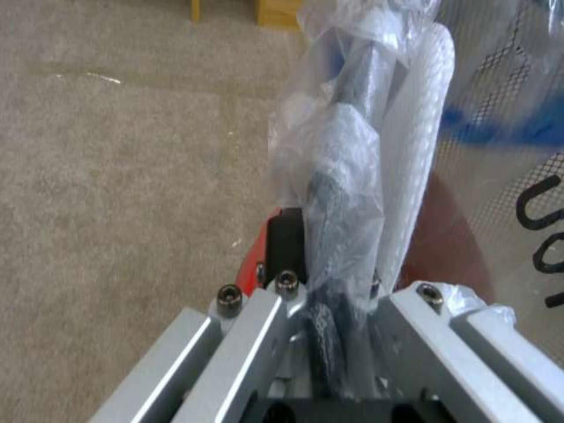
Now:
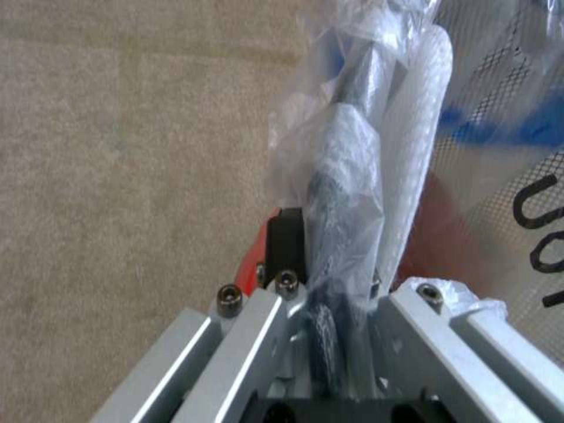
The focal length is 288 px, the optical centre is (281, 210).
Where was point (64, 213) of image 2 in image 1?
[174, 228]
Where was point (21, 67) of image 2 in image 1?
[146, 108]
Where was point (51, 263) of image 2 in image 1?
[162, 270]
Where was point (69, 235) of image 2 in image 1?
[176, 248]
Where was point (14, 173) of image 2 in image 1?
[138, 191]
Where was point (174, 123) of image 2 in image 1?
[264, 158]
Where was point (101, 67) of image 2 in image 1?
[205, 109]
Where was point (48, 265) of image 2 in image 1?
[160, 271]
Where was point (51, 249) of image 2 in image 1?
[163, 258]
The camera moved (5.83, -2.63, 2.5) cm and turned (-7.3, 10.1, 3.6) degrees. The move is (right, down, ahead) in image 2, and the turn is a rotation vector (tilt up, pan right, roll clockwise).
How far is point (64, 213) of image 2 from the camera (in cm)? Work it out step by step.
Same point in image 1: (174, 228)
Lens distortion: small
Without the rotation = (174, 228) rotated by (7.3, -10.1, -3.6) degrees = (112, 200)
Shift in x = 112 − 64 = 48 px
Pixels from centre = 112 − 281 = -169 px
Depth = (focal length × move right − pixels from centre × move ahead) ÷ shift = (288 × 5.83 − (-169) × 2.5) ÷ 48 = (1679.04 − (-422.5)) ÷ 48 = 2101.54 ÷ 48 = 43.8 cm
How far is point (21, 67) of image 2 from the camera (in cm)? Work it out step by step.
Same point in image 1: (146, 108)
Lens distortion: small, but non-square pixels can throw off triangulation
Estimated depth ≈ 50.8 cm
